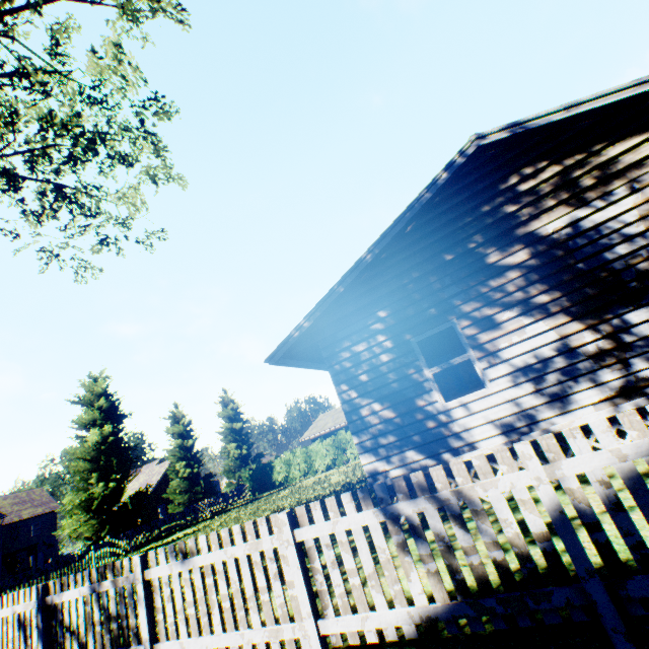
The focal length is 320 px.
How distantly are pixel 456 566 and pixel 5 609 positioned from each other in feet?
25.3

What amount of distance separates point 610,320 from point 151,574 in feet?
26.6

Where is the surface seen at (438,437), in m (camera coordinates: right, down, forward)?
(2.31, 2.29, 6.57)

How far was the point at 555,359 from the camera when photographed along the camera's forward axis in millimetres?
5930

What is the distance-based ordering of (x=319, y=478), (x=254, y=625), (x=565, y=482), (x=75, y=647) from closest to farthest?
(x=565, y=482), (x=254, y=625), (x=75, y=647), (x=319, y=478)

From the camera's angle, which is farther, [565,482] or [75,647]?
[75,647]

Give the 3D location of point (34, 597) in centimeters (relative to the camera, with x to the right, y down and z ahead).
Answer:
(-475, 448, 532)

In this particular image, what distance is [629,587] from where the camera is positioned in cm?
225

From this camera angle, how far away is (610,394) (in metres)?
5.50

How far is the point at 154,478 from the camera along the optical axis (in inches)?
1711

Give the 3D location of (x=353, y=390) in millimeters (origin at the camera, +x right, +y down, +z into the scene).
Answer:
(672, 1544, 7543)

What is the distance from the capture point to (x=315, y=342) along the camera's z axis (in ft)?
26.9

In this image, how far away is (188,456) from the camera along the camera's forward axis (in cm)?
3069

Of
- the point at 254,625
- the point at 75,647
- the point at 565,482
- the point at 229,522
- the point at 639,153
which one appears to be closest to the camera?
the point at 565,482

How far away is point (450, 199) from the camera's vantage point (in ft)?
23.9

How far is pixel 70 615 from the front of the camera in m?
4.88

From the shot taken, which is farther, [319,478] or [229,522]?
[319,478]

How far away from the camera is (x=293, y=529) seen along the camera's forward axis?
344 cm

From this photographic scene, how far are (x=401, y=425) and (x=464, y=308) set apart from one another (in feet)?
9.20

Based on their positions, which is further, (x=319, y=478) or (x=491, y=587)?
(x=319, y=478)

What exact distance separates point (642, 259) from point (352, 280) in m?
5.21

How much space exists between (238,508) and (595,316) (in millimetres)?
25842

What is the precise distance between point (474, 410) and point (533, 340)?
5.69 ft
